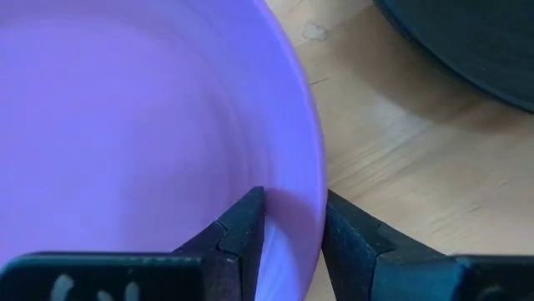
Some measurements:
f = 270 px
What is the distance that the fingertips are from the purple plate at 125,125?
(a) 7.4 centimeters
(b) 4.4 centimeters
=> a
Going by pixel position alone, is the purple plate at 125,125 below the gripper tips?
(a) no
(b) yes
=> a
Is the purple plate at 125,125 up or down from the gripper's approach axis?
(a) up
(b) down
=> a
